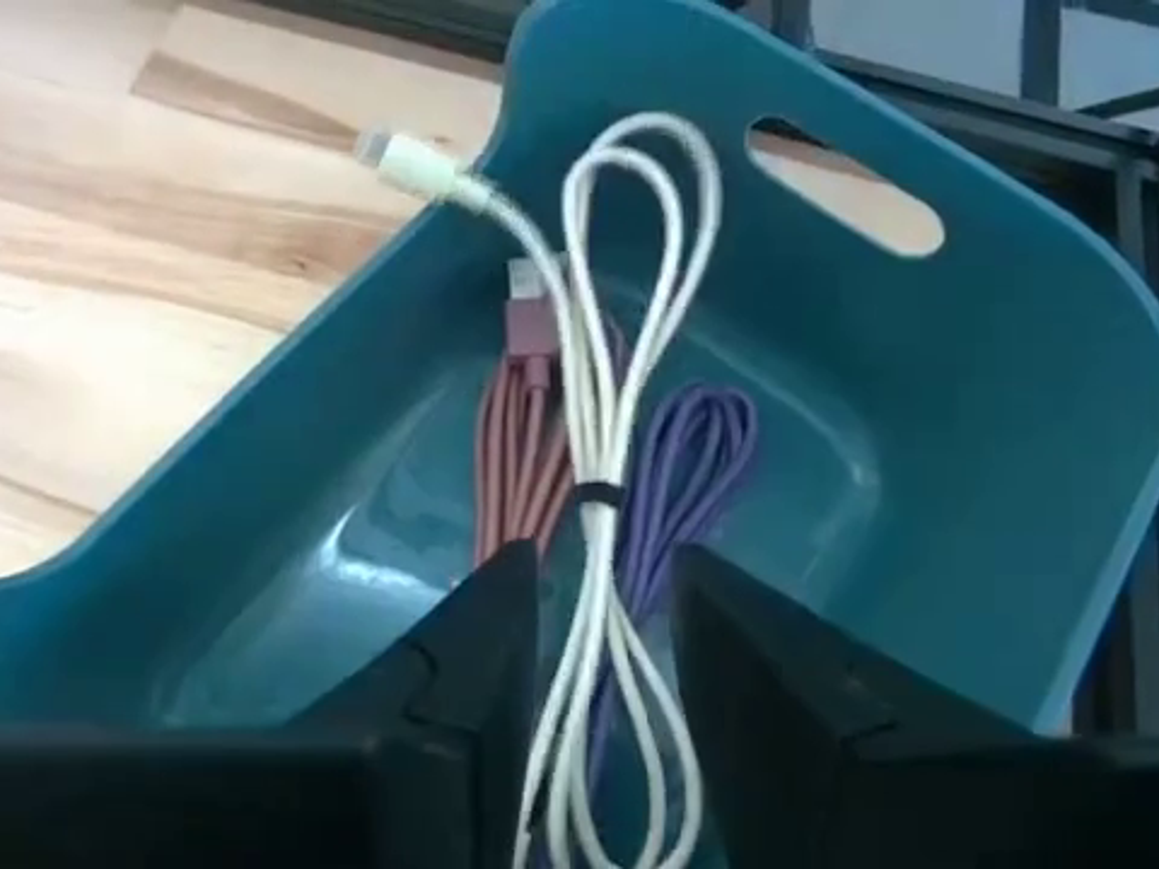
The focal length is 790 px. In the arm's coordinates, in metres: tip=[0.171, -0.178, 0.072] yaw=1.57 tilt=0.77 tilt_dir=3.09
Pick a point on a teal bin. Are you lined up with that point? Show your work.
Teal bin: at (967, 363)
Going straight down, the gripper lands at: (576, 627)
Gap right in the image: about 0.082 m
Gap up in the image: about 0.053 m
Image right, in the arm's axes = (cos(yaw), sin(yaw)) = (cos(1.57), sin(1.57)) = (0.001, 1.000)
Image up, in the arm's axes = (-sin(yaw), cos(yaw)) = (-1.000, 0.001)
Move = gap right * image right + gap up * image up = 0.082 * (0.001, 1.000) + 0.053 * (-1.000, 0.001) = (-0.053, 0.082) m
Goal = tip + move = (0.171, -0.178) + (-0.053, 0.082) = (0.118, -0.096) m
Length of the move = sqrt((-0.053)^2 + 0.082^2) = 0.098 m
Lined up (within 0.02 m)? 0.098 >= 0.02, so no
